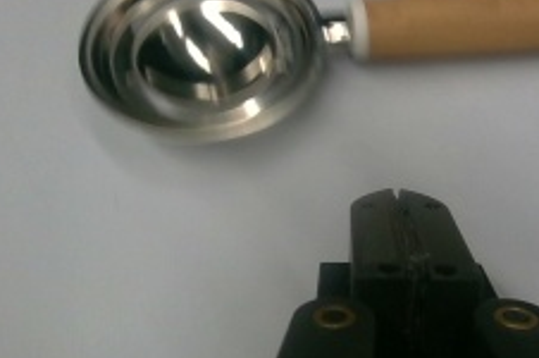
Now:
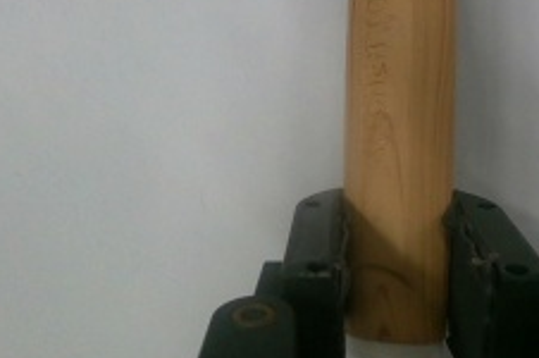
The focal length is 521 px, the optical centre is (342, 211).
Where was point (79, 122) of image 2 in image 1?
[19, 129]
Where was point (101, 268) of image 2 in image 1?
[9, 244]
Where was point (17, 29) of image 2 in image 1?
out of view
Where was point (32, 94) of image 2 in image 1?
out of view
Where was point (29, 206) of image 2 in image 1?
out of view
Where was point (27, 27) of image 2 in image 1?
out of view
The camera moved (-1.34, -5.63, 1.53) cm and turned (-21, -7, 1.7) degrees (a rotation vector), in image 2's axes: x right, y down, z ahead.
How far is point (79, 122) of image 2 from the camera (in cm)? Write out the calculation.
Same point in image 1: (19, 129)
Lens distortion: small
Corrected for the turn = (19, 129) rotated by (21, 7, -1.7) degrees = (62, -65)
Parallax in y = -65 − 122 = -187 px
Pixels from centre = -65 − 211 = -276 px
Depth = (focal length × move down − pixels from centre × move ahead) / parallax = (521 × (-5.63) − (-276) × 1.53) / (-187) = (-2933.23 − (-422.28)) / (-187) = -2510.95 / (-187) = 13.4 cm
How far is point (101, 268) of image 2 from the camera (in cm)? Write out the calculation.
Same point in image 1: (9, 244)
Lens distortion: small
Corrected for the turn = (9, 244) rotated by (21, 7, -1.7) degrees = (80, 61)
Parallax in y = 61 − 268 = -207 px
Pixels from centre = 61 − 211 = -150 px
Depth = (focal length × move down − pixels from centre × move ahead) / parallax = (521 × (-5.63) − (-150) × 1.53) / (-207) = (-2933.23 − (-229.5)) / (-207) = -2703.73 / (-207) = 13.1 cm
